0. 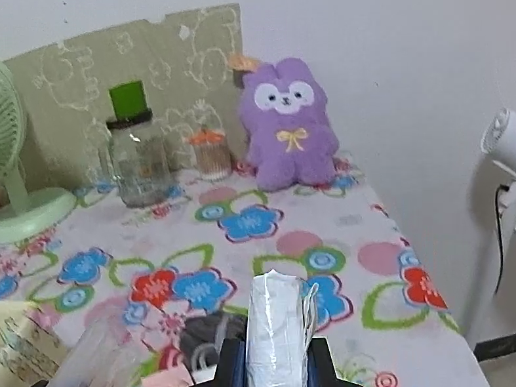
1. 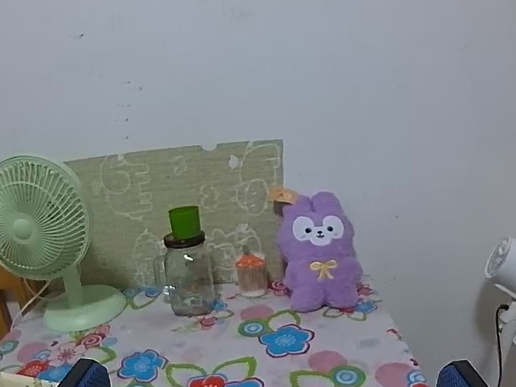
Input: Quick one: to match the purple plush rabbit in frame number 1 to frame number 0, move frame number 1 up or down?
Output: up
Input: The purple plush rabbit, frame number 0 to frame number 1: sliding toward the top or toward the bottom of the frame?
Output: toward the bottom
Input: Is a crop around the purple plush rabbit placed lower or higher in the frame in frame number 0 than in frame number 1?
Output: higher
